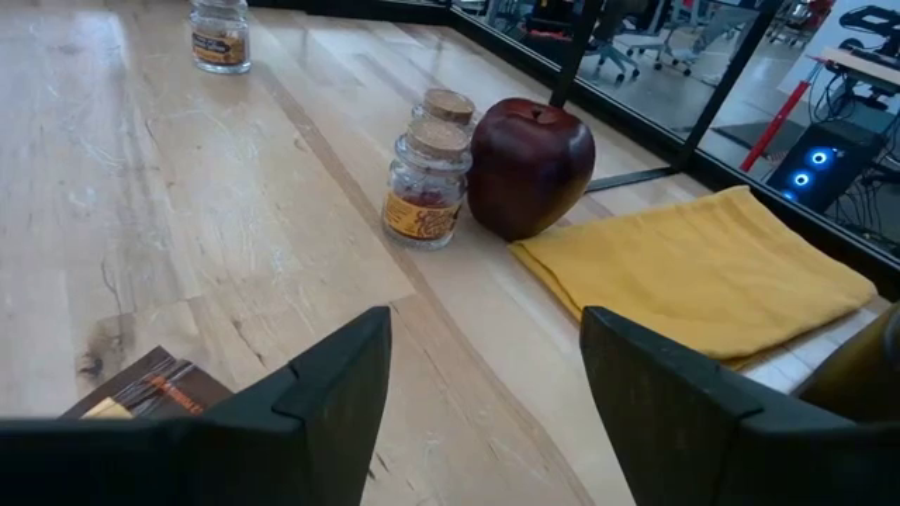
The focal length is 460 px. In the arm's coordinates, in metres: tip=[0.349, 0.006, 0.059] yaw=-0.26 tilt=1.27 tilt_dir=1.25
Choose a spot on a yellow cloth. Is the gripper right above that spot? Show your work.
Yellow cloth: pixel (695, 266)
Spot straight below the gripper: (440, 475)
Gap right in the image ≈ 0.159 m
Gap up in the image ≈ 0.144 m
Image right, in the arm's axes = (cos(yaw), sin(yaw)) = (cos(-0.26), sin(-0.26)) = (0.966, -0.257)
Image up, in the arm's axes = (-sin(yaw), cos(yaw)) = (0.257, 0.966)
Move = gap right × image right + gap up × image up = 0.159 × (0.966, -0.257) + 0.144 × (0.257, 0.966) = (0.191, 0.098) m
Goal = tip + move = (0.349, 0.006) + (0.191, 0.098) = (0.540, 0.104) m
Distance to move = √(0.191² + 0.098²) = 0.215 m
Lined up (within 0.02 m)? 0.215 ≥ 0.02, so no
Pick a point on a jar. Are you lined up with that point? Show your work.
Jar: pixel (220, 28)
Spot straight below the gripper: (440, 475)
Gap right in the image ≈ -0.181 m
Gap up in the image ≈ 0.298 m
Image right, in the arm's axes = (cos(yaw), sin(yaw)) = (cos(-0.26), sin(-0.26)) = (0.966, -0.257)
Image up, in the arm's axes = (-sin(yaw), cos(yaw)) = (0.257, 0.966)
Move = gap right × image right + gap up × image up = -0.181 × (0.966, -0.257) + 0.298 × (0.257, 0.966) = (-0.098, 0.334) m
Goal = tip + move = (0.349, 0.006) + (-0.098, 0.334) = (0.251, 0.340) m
Distance to move = √((-0.098)² + 0.334²) = 0.348 m
Lined up (within 0.02 m)? 0.348 ≥ 0.02, so no
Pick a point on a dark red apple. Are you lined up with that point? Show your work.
Dark red apple: pixel (532, 141)
Spot straight below the gripper: (440, 475)
Gap right in the image ≈ 0.033 m
Gap up in the image ≈ 0.137 m
Image right, in the arm's axes = (cos(yaw), sin(yaw)) = (cos(-0.26), sin(-0.26)) = (0.966, -0.257)
Image up, in the arm's axes = (-sin(yaw), cos(yaw)) = (0.257, 0.966)
Move = gap right × image right + gap up × image up = 0.033 × (0.966, -0.257) + 0.137 × (0.257, 0.966) = (0.067, 0.124) m
Goal = tip + move = (0.349, 0.006) + (0.067, 0.124) = (0.416, 0.130) m
Distance to move = √(0.067² + 0.124²) = 0.141 m
Lined up (within 0.02 m)? 0.141 ≥ 0.02, so no
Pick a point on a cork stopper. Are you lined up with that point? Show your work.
Cork stopper: pixel (447, 106)
Spot straight below the gripper: (440, 475)
Gap right in the image ≈ -0.009 m
Gap up in the image ≈ 0.175 m
Image right, in the arm's axes = (cos(yaw), sin(yaw)) = (cos(-0.26), sin(-0.26)) = (0.966, -0.257)
Image up, in the arm's axes = (-sin(yaw), cos(yaw)) = (0.257, 0.966)
Move = gap right × image right + gap up × image up = -0.009 × (0.966, -0.257) + 0.175 × (0.257, 0.966) = (0.036, 0.171) m
Goal = tip + move = (0.349, 0.006) + (0.036, 0.171) = (0.385, 0.177) m
Distance to move = √(0.036² + 0.171²) = 0.175 m
Lined up (within 0.02 m)? 0.175 ≥ 0.02, so no
